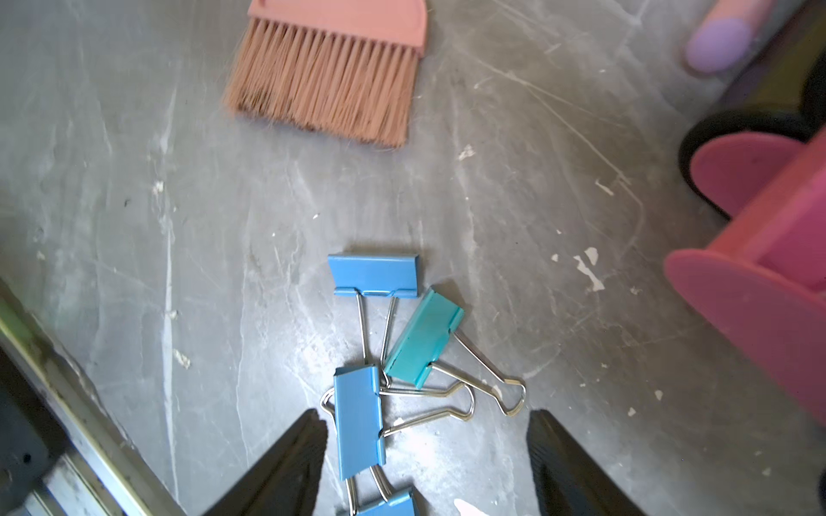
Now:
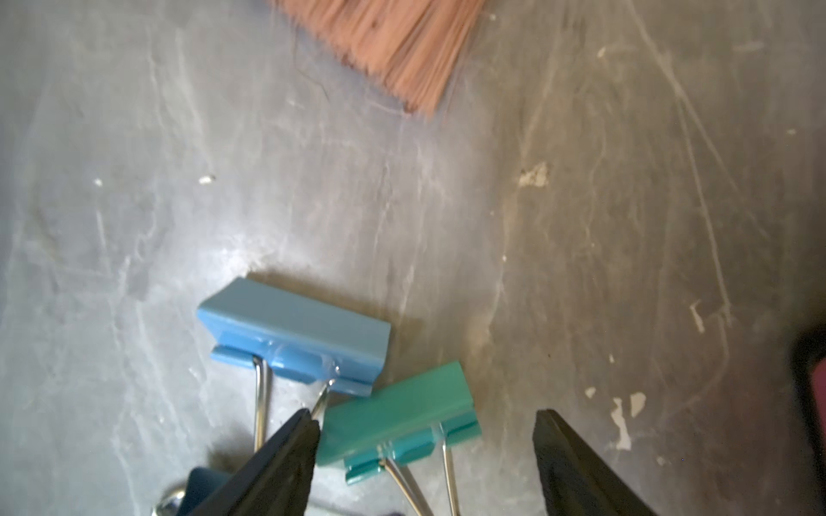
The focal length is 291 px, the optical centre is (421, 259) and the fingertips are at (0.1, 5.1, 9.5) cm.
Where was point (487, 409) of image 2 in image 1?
[492, 289]
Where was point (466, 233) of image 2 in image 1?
[442, 194]
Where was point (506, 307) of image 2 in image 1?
[478, 224]
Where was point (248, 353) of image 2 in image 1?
[351, 287]
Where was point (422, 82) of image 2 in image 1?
[395, 133]
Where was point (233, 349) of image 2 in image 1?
[344, 287]
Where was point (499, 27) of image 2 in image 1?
[423, 99]
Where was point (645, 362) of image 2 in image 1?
[583, 226]
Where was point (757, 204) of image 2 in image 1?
[604, 112]
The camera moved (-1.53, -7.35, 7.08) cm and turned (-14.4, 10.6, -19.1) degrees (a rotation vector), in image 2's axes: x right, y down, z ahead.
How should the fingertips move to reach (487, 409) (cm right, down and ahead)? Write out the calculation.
Same point in image 1: (492, 289)
Lens distortion: small
Without the rotation = (492, 289) rotated by (14.4, -10.6, 19.1) degrees = (436, 229)
Shift in y = 229 - 409 = -180 px
Pixels from centre = 229 - 259 = -30 px
Depth = (focal length · move down - pixels from centre · move ahead) / shift = (291 · (-7.35) - (-30) · 7.08) / (-180) = (-2138.85 - (-212.4)) / (-180) = -1926.45 / (-180) = 10.7 cm
Right of the camera ≈ 2.4 cm
Down from the camera ≈ 5.2 cm
From the fingertips = (right, down, depth) - fingertips = (2.4, 5.2, 10.7) - (0.1, 5.1, 9.5) = (2.3, 0.1, 1.2) cm
Between the fingers? maybe
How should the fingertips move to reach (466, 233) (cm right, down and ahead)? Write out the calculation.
Same point in image 1: (442, 194)
Lens distortion: small
Without the rotation = (442, 194) rotated by (14.4, -10.6, 19.1) degrees = (423, 115)
Shift in y = 115 - 233 = -118 px
Pixels from centre = 115 - 259 = -144 px
Depth = (focal length · move down - pixels from centre · move ahead) / shift = (291 · (-7.35) - (-144) · 7.08) / (-118) = (-2138.85 - (-1019.52)) / (-118) = -1119.33 / (-118) = 9.5 cm
Right of the camera = (x - centre x) · depth / focal length = (466 - 421) · 9.5 / 291 = 1.5 cm
Down from the camera = (y - centre y) · depth / focal length = (233 - 259) · 9.5 / 291 = -0.8 cm
From the fingertips = (right, down, depth) - fingertips = (1.5, -0.8, 9.5) - (0.1, 5.1, 9.5) = (1.4, -5.9, 0.0) cm
Between the fingers? no
